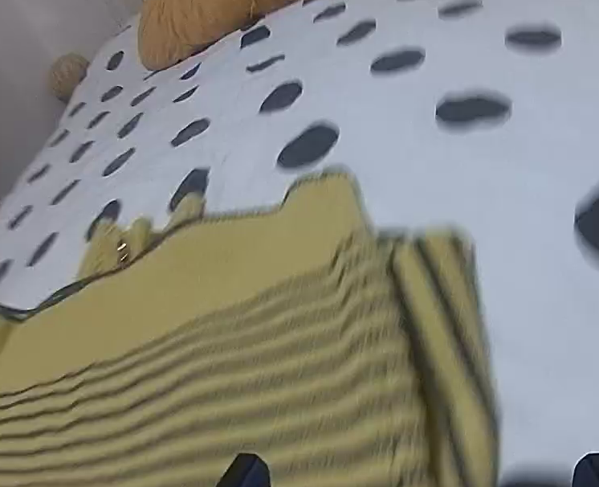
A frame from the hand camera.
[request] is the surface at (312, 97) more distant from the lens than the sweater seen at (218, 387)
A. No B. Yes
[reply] B
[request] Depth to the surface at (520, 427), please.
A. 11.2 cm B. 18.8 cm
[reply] B
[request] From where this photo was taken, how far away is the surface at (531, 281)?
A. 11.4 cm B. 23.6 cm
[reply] B
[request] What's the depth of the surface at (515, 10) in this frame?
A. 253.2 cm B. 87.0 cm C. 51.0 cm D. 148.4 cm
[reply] C
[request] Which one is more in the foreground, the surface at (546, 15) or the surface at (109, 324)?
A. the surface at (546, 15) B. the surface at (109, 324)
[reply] B
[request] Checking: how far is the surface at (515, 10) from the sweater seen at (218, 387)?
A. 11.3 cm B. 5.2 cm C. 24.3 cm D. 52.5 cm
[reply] D
